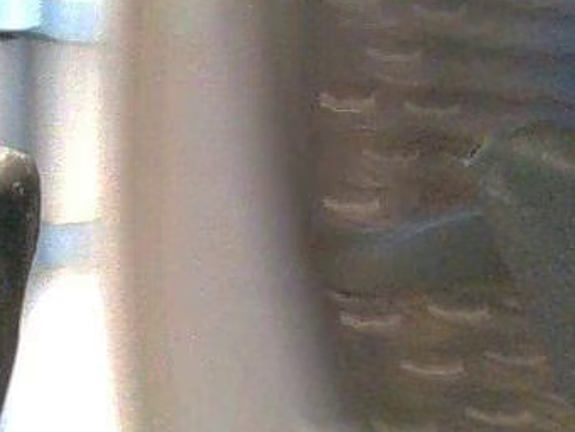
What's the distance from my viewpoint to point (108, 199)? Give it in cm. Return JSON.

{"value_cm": 21.5}

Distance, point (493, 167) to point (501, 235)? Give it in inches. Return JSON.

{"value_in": 0.4}

